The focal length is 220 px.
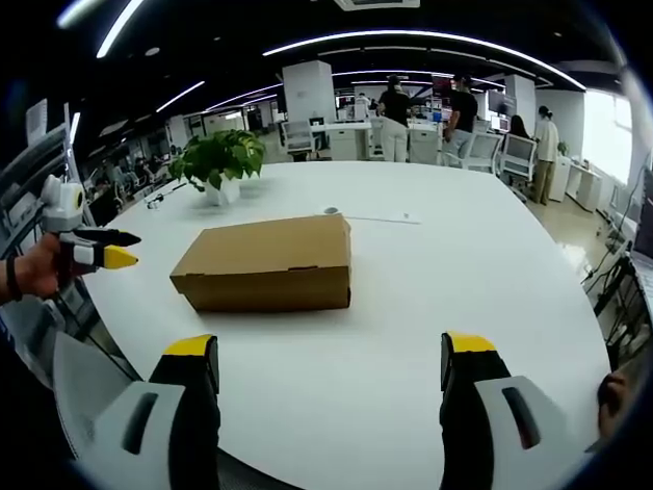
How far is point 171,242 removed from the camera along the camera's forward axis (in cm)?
59.5

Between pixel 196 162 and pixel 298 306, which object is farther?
pixel 196 162

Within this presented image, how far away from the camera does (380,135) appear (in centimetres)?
262.2

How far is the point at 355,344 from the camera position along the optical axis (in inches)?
11.11

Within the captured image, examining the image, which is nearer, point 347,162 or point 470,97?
point 347,162

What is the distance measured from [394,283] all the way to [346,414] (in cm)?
23.4

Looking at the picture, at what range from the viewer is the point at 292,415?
0.665 ft

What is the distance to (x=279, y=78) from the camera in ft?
14.923

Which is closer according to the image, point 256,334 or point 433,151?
point 256,334

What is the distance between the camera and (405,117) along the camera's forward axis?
7.208 feet

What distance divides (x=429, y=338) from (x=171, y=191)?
1.584 meters

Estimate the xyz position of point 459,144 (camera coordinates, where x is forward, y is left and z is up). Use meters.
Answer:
(1.963, -1.502, 1.139)

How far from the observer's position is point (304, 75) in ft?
14.015

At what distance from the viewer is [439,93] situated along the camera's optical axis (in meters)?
2.087

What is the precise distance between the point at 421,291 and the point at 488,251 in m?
0.217

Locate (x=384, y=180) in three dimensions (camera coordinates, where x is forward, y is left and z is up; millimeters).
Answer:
(788, -219, 245)

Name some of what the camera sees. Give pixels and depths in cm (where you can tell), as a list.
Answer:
- closed brown cardboard shoe box (267,264): 29.9 cm
- potted green plant (221,159): 65.6 cm
- round white table (432,266): 38.8 cm
- thin white cable (369,215)

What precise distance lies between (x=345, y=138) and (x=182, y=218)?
273.1 centimetres
